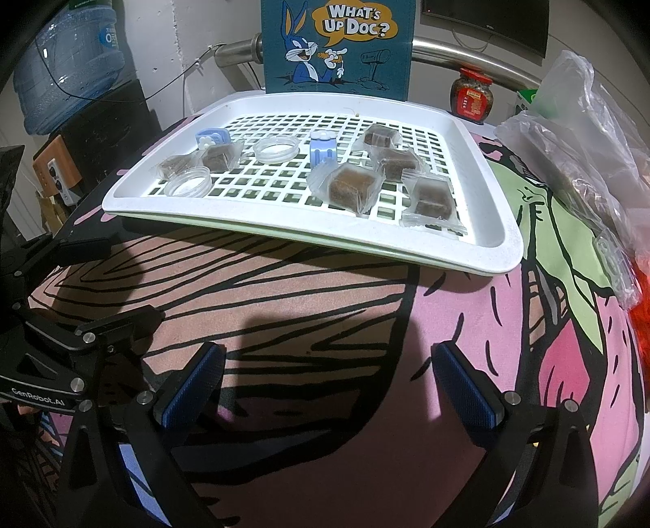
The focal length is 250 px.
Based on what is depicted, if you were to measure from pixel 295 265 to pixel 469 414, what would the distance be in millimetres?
118

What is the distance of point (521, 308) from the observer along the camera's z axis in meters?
0.12

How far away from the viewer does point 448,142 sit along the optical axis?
0.23 metres

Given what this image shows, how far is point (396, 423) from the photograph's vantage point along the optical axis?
93 mm

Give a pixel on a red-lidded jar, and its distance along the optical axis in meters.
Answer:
(473, 96), 0.307 meters

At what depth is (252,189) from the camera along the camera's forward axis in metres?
0.17

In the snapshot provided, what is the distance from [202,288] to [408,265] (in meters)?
0.12

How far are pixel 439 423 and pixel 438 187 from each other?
13.7cm

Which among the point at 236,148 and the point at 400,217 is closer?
the point at 400,217

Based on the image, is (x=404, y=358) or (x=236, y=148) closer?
(x=404, y=358)

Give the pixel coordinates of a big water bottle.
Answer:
[69,61]

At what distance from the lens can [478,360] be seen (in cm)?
10.7

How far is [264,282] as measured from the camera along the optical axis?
13.9cm

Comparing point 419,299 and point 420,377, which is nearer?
point 420,377

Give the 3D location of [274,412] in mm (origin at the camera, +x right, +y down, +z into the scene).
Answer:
(-23, 62, 97)

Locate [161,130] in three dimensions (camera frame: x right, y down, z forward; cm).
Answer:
(-41.3, -35.6, 44.8)

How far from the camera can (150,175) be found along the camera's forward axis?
0.628ft

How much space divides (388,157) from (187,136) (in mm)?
230

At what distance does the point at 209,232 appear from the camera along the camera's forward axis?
0.17 meters
